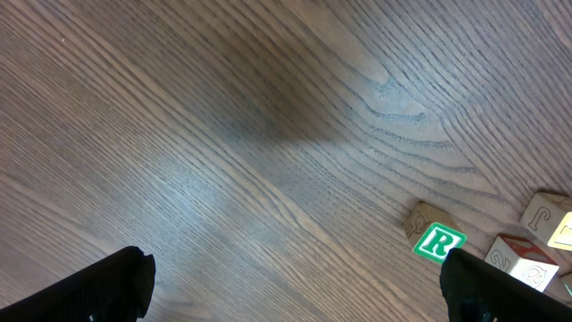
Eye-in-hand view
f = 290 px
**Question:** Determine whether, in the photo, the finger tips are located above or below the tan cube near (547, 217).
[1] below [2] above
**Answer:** [1]

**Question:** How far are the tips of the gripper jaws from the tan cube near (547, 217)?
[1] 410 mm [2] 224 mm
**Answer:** [2]

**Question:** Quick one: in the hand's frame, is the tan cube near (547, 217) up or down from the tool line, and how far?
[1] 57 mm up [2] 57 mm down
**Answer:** [2]

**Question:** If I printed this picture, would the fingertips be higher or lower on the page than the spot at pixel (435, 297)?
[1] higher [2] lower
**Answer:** [1]

